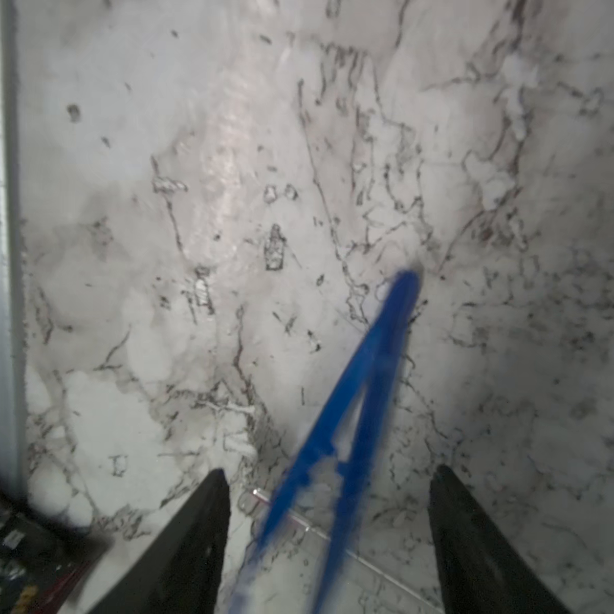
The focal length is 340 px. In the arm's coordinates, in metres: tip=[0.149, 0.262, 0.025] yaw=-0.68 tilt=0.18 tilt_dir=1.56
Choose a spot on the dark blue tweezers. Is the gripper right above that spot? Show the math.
Dark blue tweezers: at (378, 361)
Going straight down, the gripper lands at: (324, 453)
Offset right in the picture ~ 0.015 m
Offset up in the picture ~ 0.031 m
Picture right, in the arm's axes = (cos(yaw), sin(yaw)) = (cos(-0.68), sin(-0.68)) = (0.778, -0.629)
Picture up, in the arm's axes = (-sin(yaw), cos(yaw)) = (0.629, 0.778)
Move = offset right * picture right + offset up * picture up = 0.015 * (0.778, -0.629) + 0.031 * (0.629, 0.778) = (0.031, 0.015) m
Goal = tip + move = (0.149, 0.262) + (0.031, 0.015) = (0.180, 0.277) m
Distance to move = sqrt(0.031**2 + 0.015**2) = 0.034 m
Lined up (within 0.02 m)? 0.034 >= 0.02, so no
